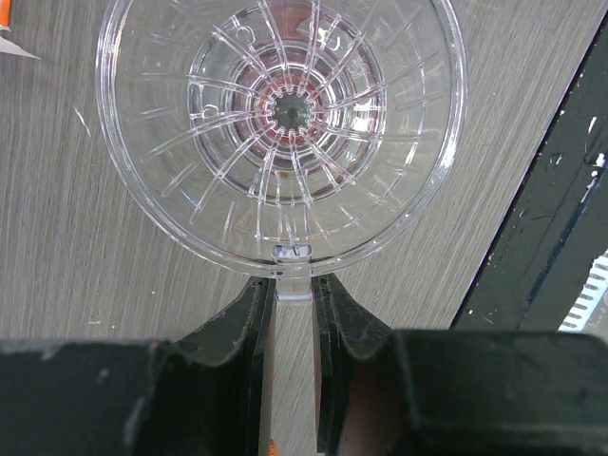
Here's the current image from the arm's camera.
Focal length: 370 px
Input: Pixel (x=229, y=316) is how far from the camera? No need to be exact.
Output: Roughly 0.09 m.
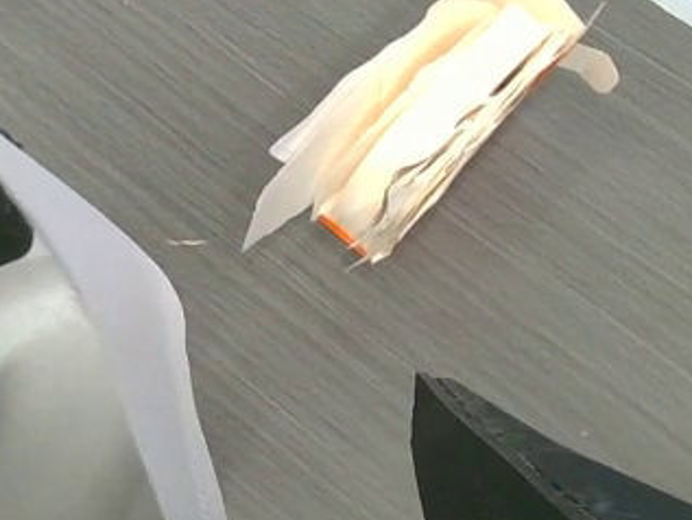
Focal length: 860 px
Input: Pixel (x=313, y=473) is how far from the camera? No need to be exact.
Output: Roughly 0.48 m.
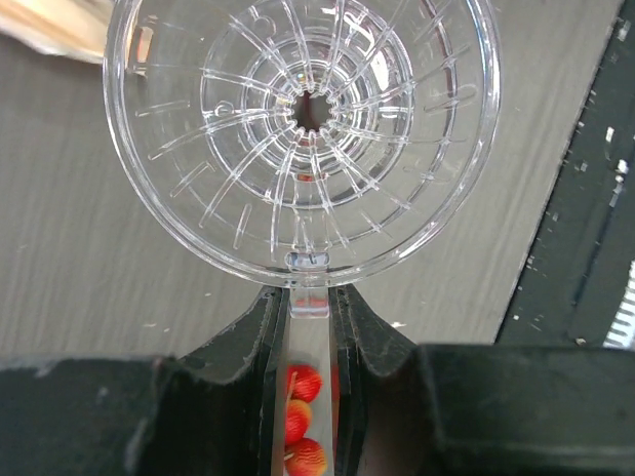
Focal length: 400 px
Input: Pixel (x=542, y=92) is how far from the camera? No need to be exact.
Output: Roughly 0.38 m.
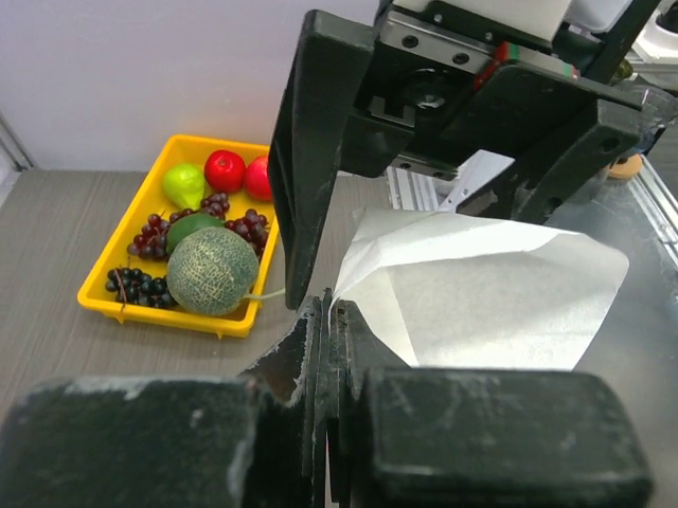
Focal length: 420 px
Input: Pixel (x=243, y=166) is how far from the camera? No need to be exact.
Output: Roughly 0.76 m.
